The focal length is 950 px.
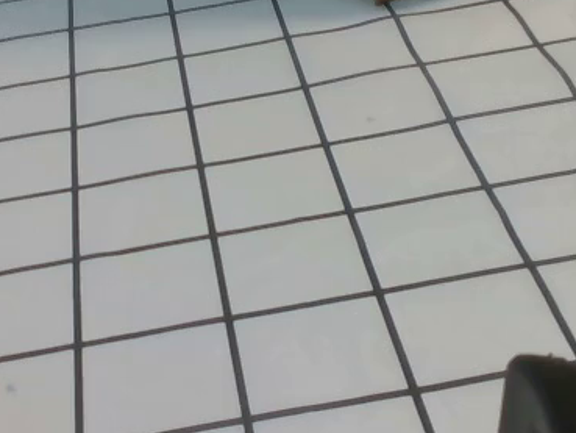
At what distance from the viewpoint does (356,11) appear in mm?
431

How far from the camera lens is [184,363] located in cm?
29.0

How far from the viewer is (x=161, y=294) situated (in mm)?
312

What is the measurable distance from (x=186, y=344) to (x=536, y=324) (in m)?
0.105

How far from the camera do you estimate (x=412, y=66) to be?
0.394 meters

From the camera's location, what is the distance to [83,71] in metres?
0.419

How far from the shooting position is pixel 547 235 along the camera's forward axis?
31.5cm

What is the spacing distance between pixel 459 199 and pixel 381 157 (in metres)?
0.036

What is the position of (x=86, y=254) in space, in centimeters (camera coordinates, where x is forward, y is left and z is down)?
(33.1, 7.1, 1.3)

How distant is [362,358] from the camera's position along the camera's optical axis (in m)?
0.285

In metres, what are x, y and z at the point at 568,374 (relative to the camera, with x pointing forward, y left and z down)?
(0.113, -0.032, 0.018)

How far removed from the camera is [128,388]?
0.934 feet

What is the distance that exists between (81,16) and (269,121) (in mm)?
135

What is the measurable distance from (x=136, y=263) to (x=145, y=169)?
2.02 inches

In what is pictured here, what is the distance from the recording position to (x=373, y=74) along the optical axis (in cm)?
39.3

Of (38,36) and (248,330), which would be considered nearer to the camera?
(248,330)

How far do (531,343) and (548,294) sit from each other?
2.0 cm

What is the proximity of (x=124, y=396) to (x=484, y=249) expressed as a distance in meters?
0.124

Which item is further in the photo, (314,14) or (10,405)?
(314,14)

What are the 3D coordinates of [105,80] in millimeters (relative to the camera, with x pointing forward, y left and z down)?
(412, 80, -60)

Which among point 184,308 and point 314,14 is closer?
point 184,308
